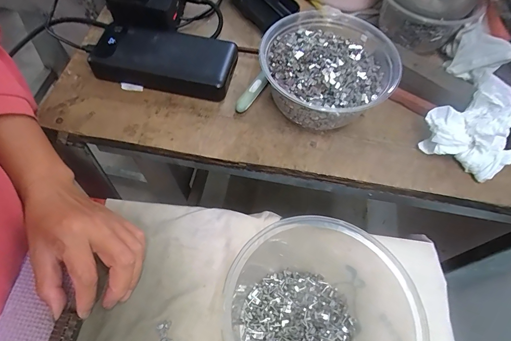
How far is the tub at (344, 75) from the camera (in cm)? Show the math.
Edges: (260, 69), (402, 69)
Physical size ~ 15.3 cm
Size in the image = 402 - 260 = 142 px
Focal length ~ 320 px
Distance = focal length * physical size / size in the image = 320 * 15.3 / 142 = 34.5 cm
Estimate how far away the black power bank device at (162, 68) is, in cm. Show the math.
Edges: (94, 47), (232, 73)
Physical size ~ 16.1 cm
Size in the image = sqrt((232 - 94)**2 + (73 - 47)**2) = 140 px
Distance = focal length * physical size / size in the image = 320 * 16.1 / 140 = 36.8 cm
